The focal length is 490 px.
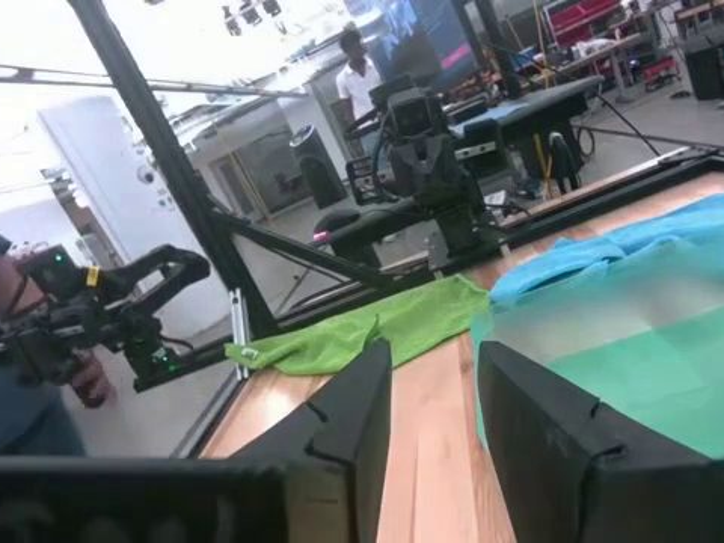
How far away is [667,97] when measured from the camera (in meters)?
4.751

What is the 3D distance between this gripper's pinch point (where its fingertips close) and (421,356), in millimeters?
458

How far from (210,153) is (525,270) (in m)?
4.504

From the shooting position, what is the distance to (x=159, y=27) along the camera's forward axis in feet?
14.446

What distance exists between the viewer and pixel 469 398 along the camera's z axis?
439mm

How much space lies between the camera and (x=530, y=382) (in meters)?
0.081

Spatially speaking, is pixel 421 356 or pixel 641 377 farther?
pixel 421 356

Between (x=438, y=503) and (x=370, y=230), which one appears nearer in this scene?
(x=438, y=503)

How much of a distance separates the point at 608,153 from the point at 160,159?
3502mm

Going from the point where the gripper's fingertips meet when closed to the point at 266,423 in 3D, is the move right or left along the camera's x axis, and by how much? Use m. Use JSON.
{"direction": "left", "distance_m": 0.127}

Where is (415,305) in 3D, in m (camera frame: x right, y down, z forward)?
(0.074, 0.046, 0.667)

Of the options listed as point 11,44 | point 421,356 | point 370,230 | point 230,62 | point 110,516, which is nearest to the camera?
point 110,516

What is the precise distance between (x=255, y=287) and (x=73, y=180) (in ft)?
12.201

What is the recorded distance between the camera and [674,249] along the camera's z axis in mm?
468

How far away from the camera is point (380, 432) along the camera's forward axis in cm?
8.3

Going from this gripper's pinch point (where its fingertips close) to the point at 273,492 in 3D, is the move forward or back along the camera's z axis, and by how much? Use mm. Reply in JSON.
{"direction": "back", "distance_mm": 72}

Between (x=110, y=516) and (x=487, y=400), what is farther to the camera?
(x=487, y=400)

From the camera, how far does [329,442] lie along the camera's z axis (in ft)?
0.204

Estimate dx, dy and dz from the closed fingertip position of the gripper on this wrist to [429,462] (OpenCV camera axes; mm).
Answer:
(37, 133, 279)

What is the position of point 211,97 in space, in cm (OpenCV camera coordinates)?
(-136.7, -159.3, 456.3)

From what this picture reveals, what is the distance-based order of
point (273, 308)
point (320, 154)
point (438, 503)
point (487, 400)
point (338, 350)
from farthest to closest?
point (320, 154), point (273, 308), point (338, 350), point (438, 503), point (487, 400)

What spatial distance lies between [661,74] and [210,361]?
493.1 centimetres

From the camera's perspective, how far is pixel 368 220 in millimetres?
1143

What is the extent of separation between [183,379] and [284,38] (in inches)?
170.70

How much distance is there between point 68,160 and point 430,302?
395.8 centimetres

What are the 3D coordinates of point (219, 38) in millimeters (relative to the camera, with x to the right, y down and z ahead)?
(-1280, -2101, 4490)

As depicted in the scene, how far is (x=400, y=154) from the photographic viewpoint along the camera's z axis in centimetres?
56.8
